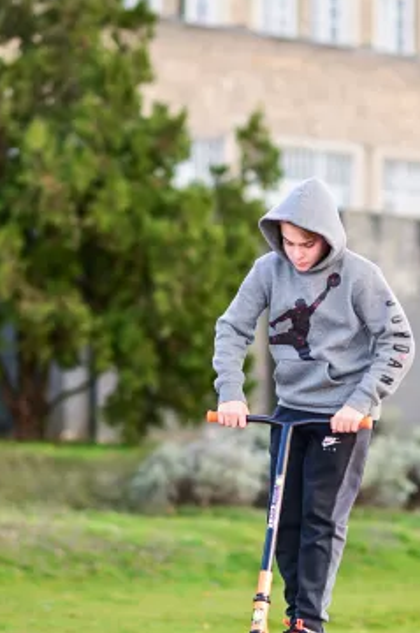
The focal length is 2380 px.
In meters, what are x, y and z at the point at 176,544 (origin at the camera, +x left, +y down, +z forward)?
(0.26, 1.75, 18.22)

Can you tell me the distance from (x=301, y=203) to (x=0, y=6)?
677 inches

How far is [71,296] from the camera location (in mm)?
23302

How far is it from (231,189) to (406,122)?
59.5 ft

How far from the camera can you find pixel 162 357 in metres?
23.9

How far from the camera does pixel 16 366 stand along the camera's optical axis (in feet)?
83.0

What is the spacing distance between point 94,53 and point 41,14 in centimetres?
108

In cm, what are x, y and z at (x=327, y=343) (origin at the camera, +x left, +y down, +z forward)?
(-41, 9, 828)

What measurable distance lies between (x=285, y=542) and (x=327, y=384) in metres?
0.62

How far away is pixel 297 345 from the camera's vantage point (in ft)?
27.3

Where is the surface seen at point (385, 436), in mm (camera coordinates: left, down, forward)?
(-1803, 1235, 24358)

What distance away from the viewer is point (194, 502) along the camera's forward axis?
831 inches

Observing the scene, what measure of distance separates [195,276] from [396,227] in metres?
4.95

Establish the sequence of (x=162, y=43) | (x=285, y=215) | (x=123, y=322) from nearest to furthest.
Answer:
(x=285, y=215), (x=123, y=322), (x=162, y=43)

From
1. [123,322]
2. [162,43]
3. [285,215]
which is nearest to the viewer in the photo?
[285,215]

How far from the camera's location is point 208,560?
17937 mm

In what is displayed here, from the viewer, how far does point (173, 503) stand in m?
21.1

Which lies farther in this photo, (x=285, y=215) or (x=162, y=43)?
(x=162, y=43)

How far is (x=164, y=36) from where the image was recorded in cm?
3912

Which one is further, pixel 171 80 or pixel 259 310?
pixel 171 80

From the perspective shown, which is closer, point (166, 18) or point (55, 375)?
point (55, 375)

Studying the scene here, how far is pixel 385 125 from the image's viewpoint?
42502 millimetres

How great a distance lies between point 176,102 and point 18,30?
14.4 metres
